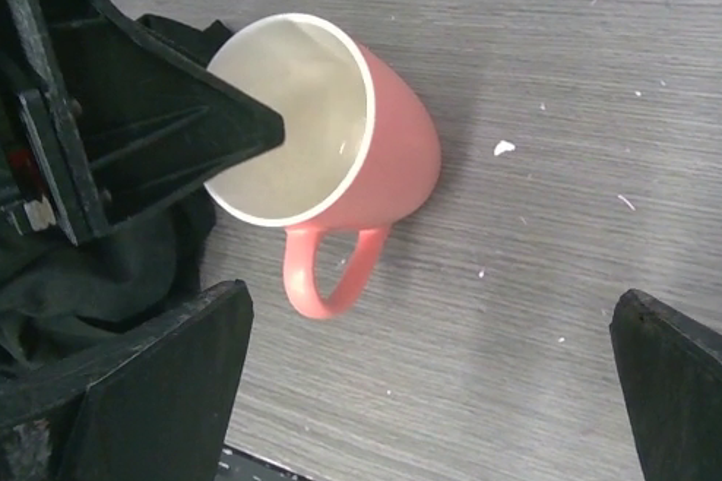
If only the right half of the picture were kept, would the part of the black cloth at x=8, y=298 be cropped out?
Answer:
Yes.
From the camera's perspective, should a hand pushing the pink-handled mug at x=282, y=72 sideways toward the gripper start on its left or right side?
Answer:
Left.
